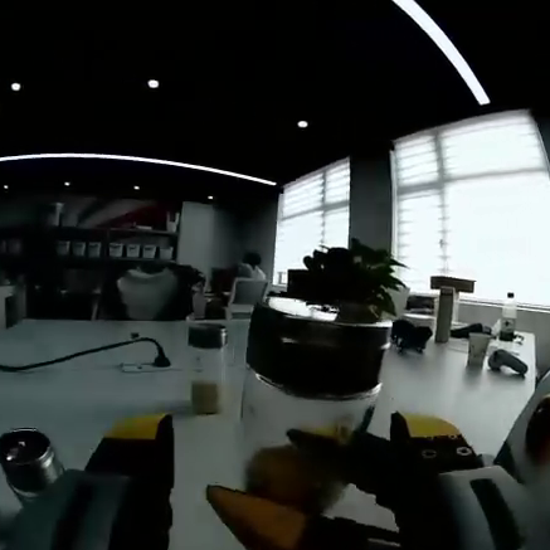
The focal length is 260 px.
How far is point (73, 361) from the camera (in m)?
0.417
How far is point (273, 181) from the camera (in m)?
3.994
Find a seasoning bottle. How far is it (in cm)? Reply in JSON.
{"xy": [207, 336], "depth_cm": 33.0}
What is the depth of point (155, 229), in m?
4.473
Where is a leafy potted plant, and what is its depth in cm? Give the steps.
Pixel: (353, 280)
Edge pixels: (311, 283), (397, 277)
Size in the image = √((397 - 311)² + (283 - 277)²) = 86 px
Actual size ≈ 32.4 cm
Depth = focal length · actual size / size in the image = 260 · 32.4 / 86 = 98.0 cm
